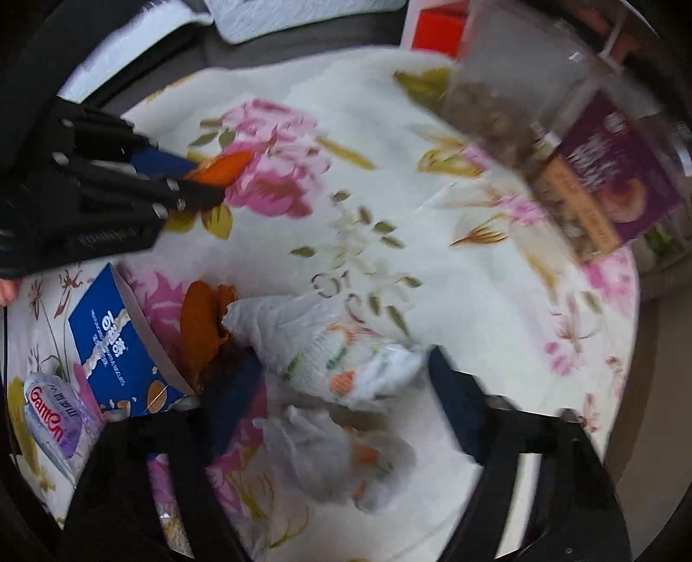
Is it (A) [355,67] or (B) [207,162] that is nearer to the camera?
(B) [207,162]

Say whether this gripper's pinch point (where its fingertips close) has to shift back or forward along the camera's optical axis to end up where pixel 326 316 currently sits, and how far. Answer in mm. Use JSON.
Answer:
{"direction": "back", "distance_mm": 27}

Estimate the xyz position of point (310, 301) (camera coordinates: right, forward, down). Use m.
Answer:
(-0.015, 0.108, 0.008)

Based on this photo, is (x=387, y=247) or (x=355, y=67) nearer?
(x=387, y=247)

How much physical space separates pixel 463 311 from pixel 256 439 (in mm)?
125

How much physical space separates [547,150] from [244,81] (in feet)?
1.03

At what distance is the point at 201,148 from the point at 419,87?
21.5cm

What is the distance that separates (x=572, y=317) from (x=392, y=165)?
0.549ft

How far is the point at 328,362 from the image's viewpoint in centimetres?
9.3

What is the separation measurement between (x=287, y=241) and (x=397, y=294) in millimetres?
66

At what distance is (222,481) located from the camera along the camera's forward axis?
0.310 ft

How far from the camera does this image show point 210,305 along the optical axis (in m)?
0.11

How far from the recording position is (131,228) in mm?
72

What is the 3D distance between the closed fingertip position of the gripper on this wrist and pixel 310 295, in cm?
3.6

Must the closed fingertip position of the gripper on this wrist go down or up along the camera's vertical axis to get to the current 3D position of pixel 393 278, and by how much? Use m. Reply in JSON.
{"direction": "up", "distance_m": 0.039}

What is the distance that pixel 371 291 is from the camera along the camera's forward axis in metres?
0.14

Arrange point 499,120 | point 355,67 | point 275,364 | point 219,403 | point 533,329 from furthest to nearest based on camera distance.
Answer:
point 355,67 → point 499,120 → point 533,329 → point 275,364 → point 219,403

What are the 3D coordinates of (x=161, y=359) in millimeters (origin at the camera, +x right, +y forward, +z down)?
(-92, 106, 38)

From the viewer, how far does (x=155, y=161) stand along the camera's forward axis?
0.371 feet

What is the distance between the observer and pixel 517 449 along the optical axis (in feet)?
0.17

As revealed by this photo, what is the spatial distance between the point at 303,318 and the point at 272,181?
0.335 feet

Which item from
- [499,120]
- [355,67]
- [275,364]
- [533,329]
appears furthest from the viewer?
[355,67]

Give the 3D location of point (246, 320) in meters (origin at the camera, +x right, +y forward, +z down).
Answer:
(-0.042, 0.105, 0.016)

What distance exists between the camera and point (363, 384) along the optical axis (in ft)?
0.31

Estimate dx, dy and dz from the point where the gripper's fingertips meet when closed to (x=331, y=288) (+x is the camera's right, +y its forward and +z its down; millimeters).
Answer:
(-9, 6, -34)

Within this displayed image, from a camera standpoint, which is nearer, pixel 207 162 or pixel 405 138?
pixel 207 162

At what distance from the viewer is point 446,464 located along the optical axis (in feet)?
0.34
